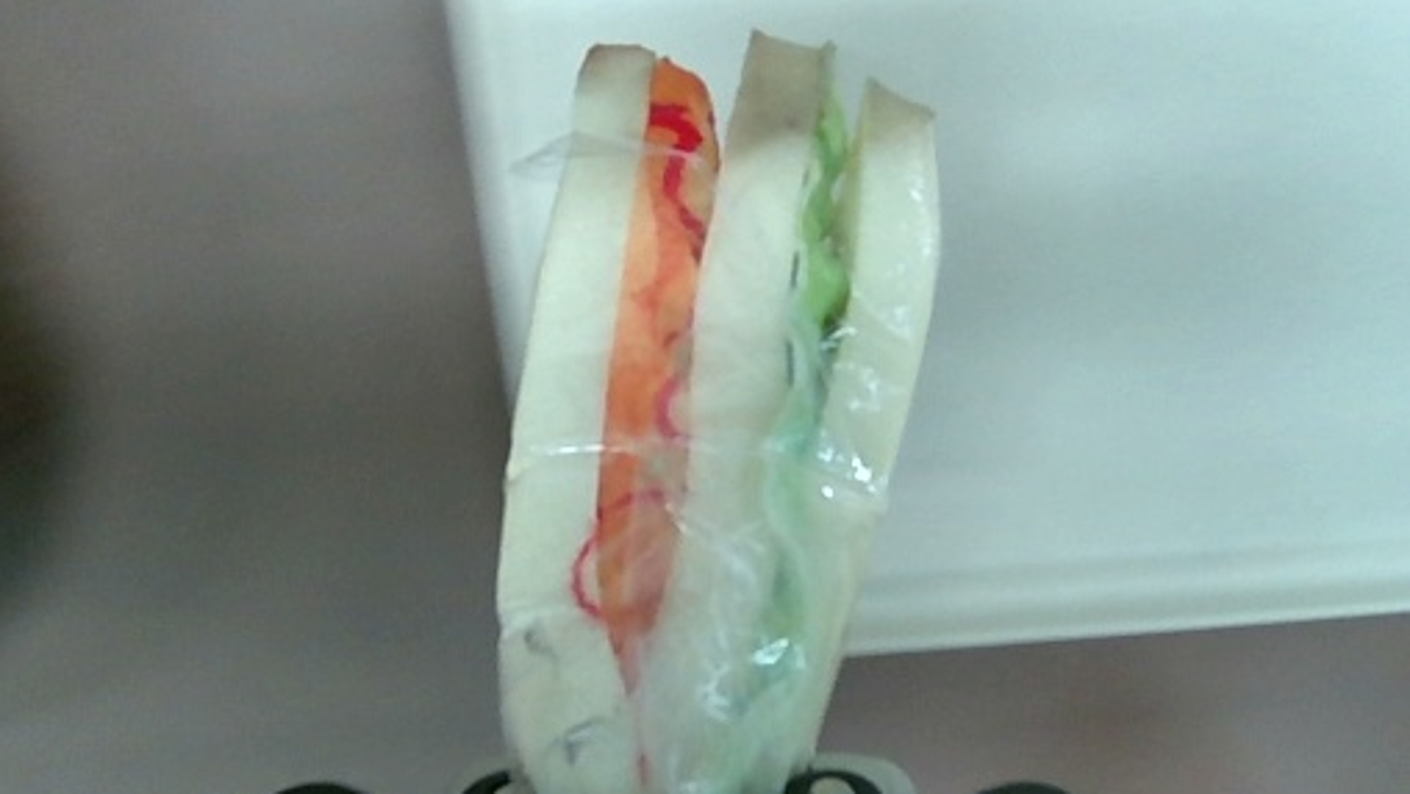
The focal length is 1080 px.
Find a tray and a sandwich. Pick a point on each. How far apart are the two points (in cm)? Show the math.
Tray: pixel (1053, 15), depth ≈ 25.7 cm
Sandwich: pixel (706, 517), depth ≈ 12.2 cm
Offset across the image ≈ 12.4 cm
Depth offset = 25.7 - 12.2 = 13.5 cm
Straight-line distance = sqrt(offset across the image^2 + depth offset^2) = sqrt(12.4^2 + 13.5^2) = 18.3 cm
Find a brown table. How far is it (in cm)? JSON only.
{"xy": [167, 237], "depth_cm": 26.2}
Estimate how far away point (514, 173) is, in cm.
26.3
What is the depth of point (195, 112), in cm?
25.1
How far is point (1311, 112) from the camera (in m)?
0.27
